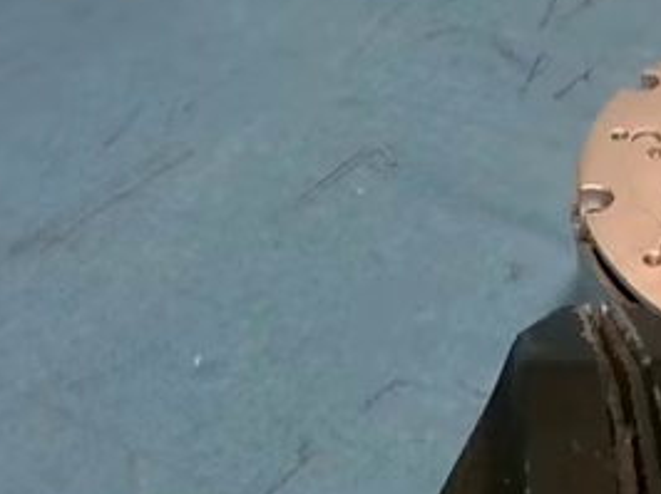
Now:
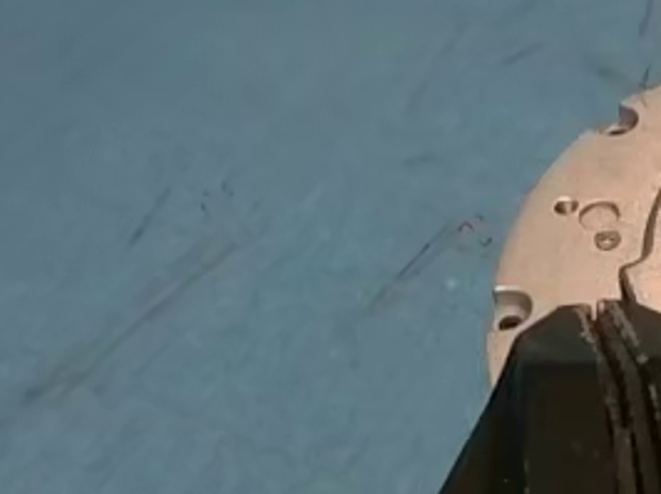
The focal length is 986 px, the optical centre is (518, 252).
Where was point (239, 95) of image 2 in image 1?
[206, 41]
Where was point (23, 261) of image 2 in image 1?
[14, 152]
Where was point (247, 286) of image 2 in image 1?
[198, 183]
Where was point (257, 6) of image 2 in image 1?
out of view
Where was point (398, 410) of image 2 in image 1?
[308, 277]
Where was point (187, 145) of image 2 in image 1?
[159, 76]
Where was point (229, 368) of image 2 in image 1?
[179, 240]
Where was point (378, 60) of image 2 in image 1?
[325, 25]
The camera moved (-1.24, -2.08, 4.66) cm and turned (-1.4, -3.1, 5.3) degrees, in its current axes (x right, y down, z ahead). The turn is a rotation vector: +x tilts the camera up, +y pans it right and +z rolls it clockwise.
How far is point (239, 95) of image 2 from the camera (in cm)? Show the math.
In image 1: (206, 41)
Lens distortion: small
Without the rotation = (206, 41) rotated by (1.4, 3.1, -5.3) degrees = (243, 46)
Parallax in y = 46 - 95 = -49 px
Pixels from centre = 46 - 252 = -206 px
Depth = (focal length * move down - pixels from centre * move ahead) / parallax = (986 * (-2.08) - (-206) * 4.66) / (-49) = (-2050.88 - (-959.96)) / (-49) = -1090.92 / (-49) = 22.3 cm
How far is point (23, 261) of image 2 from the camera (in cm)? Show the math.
In image 1: (14, 152)
Lens distortion: small
Without the rotation = (14, 152) rotated by (1.4, 3.1, -5.3) degrees = (71, 174)
Parallax in y = 174 - 261 = -87 px
Pixels from centre = 174 - 252 = -78 px
Depth = (focal length * move down - pixels from centre * move ahead) / parallax = (986 * (-2.08) - (-78) * 4.66) / (-87) = (-2050.88 - (-363.48)) / (-87) = -1687.4 / (-87) = 19.4 cm
